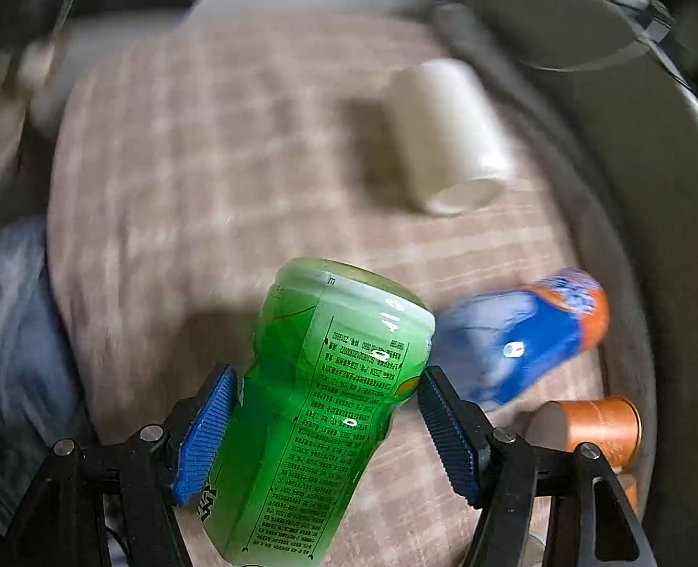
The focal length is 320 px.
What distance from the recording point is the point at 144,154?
0.181m

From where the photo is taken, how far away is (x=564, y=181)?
0.806 feet

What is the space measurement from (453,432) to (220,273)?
0.147 m

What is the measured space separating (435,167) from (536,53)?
26.1 centimetres

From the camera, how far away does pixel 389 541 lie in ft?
0.499

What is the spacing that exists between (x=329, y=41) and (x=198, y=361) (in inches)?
12.11

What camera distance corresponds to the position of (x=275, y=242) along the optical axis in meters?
0.187

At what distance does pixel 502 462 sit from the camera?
0.211 feet

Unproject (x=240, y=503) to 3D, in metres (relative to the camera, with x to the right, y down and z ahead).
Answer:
(-0.035, 0.074, 0.085)

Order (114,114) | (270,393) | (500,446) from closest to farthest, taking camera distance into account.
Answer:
(500,446), (270,393), (114,114)

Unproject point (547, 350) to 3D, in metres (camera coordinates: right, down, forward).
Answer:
(0.105, 0.034, 0.144)

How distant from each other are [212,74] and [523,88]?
0.306 m

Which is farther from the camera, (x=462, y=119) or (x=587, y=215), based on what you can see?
(x=587, y=215)

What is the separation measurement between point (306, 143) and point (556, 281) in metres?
0.190

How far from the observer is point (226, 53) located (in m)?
0.223

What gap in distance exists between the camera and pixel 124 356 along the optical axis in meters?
0.147

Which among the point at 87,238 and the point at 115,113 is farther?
the point at 115,113

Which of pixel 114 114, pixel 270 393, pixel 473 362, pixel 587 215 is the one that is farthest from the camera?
pixel 587 215

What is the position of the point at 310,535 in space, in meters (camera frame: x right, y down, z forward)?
(-0.011, 0.087, 0.085)

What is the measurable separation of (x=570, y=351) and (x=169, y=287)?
0.234 meters

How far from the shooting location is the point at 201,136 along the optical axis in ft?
0.637

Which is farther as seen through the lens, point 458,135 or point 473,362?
point 458,135

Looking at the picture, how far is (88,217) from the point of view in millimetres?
160
